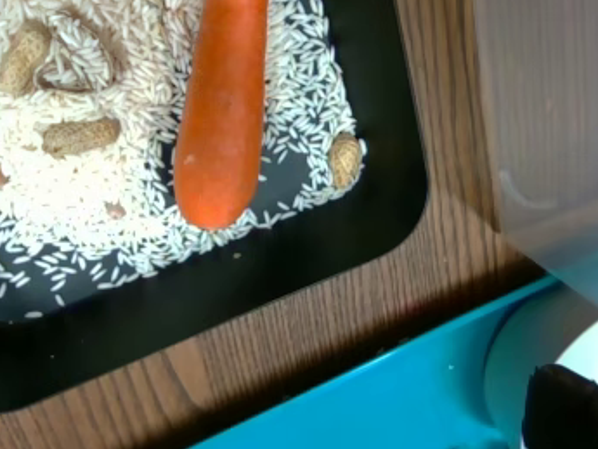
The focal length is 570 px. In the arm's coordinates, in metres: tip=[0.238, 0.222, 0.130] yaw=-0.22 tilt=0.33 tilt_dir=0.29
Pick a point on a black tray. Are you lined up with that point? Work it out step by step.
Black tray: pixel (378, 195)
Spot straight below the gripper: (159, 178)
Error right in the image ≈ 0.089 m
Error up in the image ≈ -0.011 m
Image right, in the arm's axes = (cos(yaw), sin(yaw)) = (cos(-0.22), sin(-0.22)) = (0.976, -0.218)
Image up, in the arm's axes = (-sin(yaw), cos(yaw)) = (0.218, 0.976)
Move = error right · image right + error up · image up = 0.089 · (0.976, -0.218) + (-0.011) · (0.218, 0.976) = (0.084, -0.030) m
Goal = tip + move = (0.238, 0.222) + (0.084, -0.030) = (0.322, 0.192) m
Length of the move = √(0.084² + (-0.030)²) = 0.089 m
Lined up (within 0.02 m)? 0.089 ≥ 0.02, so no
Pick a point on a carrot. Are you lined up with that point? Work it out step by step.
Carrot: pixel (222, 65)
Spot straight below the gripper: (159, 178)
Error right in the image ≈ 0.021 m
Error up in the image ≈ 0.044 m
Image right, in the arm's axes = (cos(yaw), sin(yaw)) = (cos(-0.22), sin(-0.22)) = (0.976, -0.218)
Image up, in the arm's axes = (-sin(yaw), cos(yaw)) = (0.218, 0.976)
Move = error right · image right + error up · image up = 0.021 · (0.976, -0.218) + 0.044 · (0.218, 0.976) = (0.030, 0.038) m
Goal = tip + move = (0.238, 0.222) + (0.030, 0.038) = (0.268, 0.260) m
Length of the move = √(0.030² + 0.038²) = 0.048 m
Lined up (within 0.02 m)? 0.048 ≥ 0.02, so no
